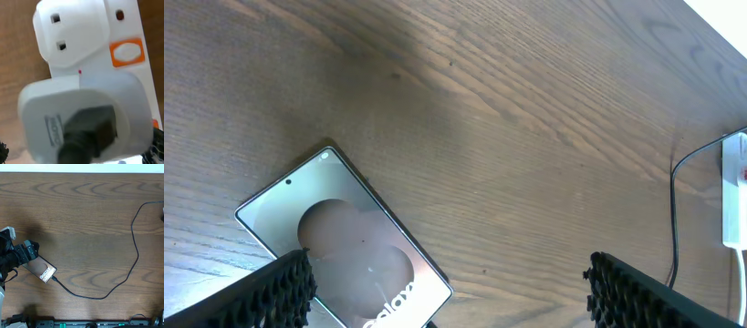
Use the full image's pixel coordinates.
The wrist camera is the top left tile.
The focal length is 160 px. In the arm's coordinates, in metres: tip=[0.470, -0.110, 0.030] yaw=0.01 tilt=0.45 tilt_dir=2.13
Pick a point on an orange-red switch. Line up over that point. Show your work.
Orange-red switch: at (127, 51)
Where the gripper would land: (63, 142)
Gap right in the image ≈ 0.038 m
Gap up in the image ≈ 0.056 m
Image right, in the arm's axes = (cos(yaw), sin(yaw)) = (cos(0.01), sin(0.01)) = (1.000, 0.010)
Image up, in the arm's axes = (-sin(yaw), cos(yaw)) = (-0.010, 1.000)
Move = gap right · image right + gap up · image up = 0.038 · (1.000, 0.010) + 0.056 · (-0.010, 1.000) = (0.037, 0.056) m
Target = tip + move = (0.470, -0.110) + (0.037, 0.056) = (0.507, -0.054) m
Distance to move = √(0.037² + 0.056²) = 0.067 m
Already lined up (within 0.02 m)? 0.067 ≥ 0.02, so no
